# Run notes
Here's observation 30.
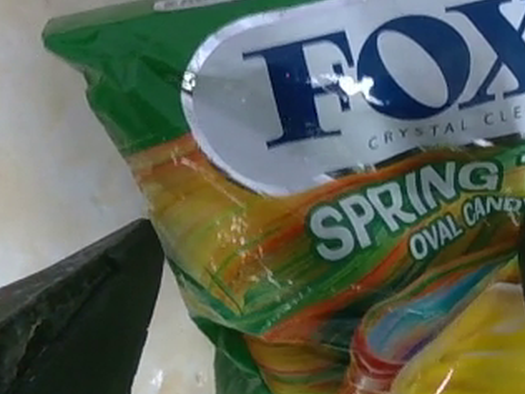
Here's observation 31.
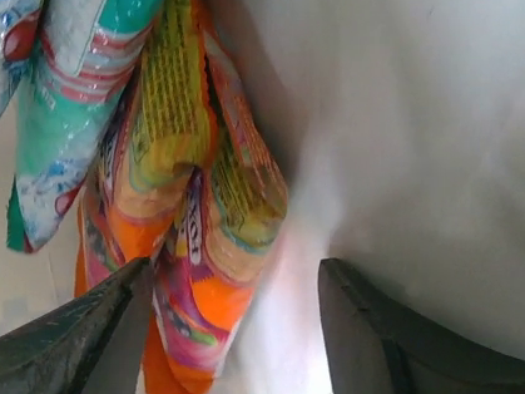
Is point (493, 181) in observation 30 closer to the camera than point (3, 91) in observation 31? yes
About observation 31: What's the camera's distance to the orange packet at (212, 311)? about 17.2 cm
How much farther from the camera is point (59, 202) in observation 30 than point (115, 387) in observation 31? 5.5 cm
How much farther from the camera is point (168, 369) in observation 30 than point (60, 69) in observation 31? 3.1 cm
